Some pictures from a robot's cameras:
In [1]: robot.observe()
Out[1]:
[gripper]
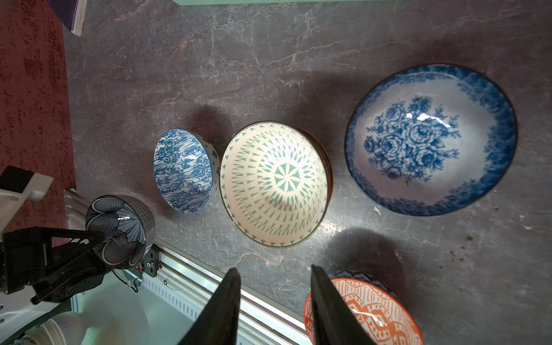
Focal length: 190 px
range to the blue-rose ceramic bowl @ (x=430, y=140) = 19.8 cm
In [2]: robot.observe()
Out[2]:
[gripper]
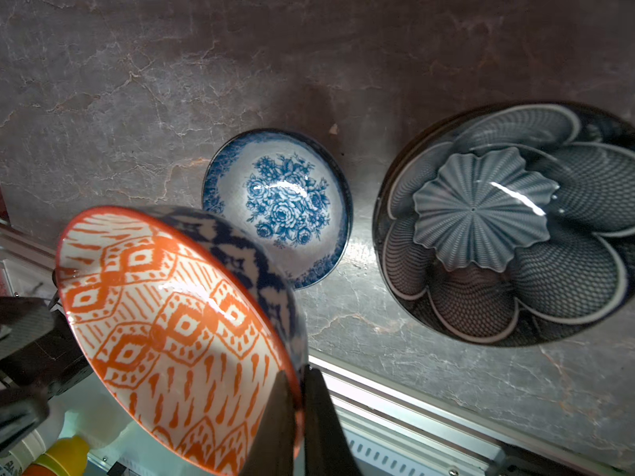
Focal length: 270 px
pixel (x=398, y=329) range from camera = 28.9 cm
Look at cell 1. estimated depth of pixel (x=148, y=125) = 38.0 cm
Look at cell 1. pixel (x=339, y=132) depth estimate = 24.0 cm
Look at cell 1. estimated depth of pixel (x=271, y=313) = 32.2 cm
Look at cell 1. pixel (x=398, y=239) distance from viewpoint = 23.2 cm
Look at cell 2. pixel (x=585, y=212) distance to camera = 14.3 cm
